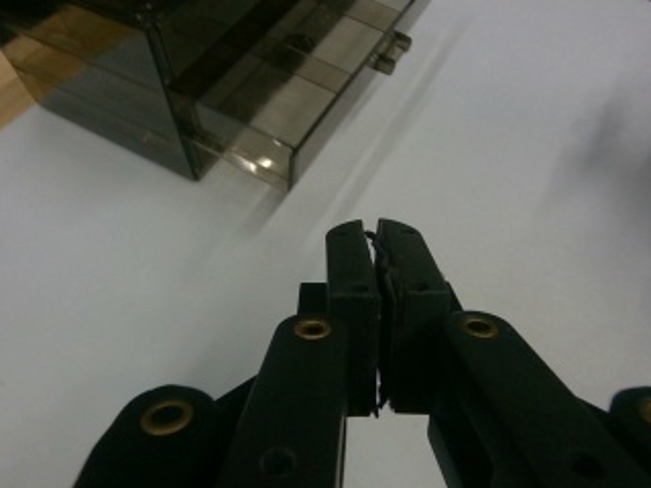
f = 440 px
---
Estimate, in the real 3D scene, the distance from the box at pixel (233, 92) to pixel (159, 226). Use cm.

9.0 cm

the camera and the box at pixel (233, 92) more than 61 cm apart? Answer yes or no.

no

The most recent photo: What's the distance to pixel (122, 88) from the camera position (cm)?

22.8 cm

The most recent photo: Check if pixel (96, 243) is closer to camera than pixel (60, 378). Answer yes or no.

no

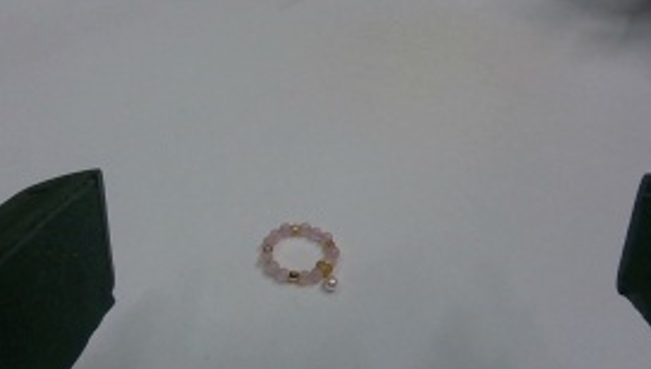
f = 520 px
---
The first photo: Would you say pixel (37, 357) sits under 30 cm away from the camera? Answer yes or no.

yes

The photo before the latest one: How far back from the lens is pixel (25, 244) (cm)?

24.8 cm

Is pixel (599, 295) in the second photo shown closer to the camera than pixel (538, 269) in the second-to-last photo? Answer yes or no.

yes

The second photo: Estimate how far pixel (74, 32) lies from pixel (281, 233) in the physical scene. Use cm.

20.1 cm

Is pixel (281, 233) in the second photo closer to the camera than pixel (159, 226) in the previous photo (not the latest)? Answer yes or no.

yes

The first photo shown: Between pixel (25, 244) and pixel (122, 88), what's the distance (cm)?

10.5 cm

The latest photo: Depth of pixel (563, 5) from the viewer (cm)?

37.5 cm

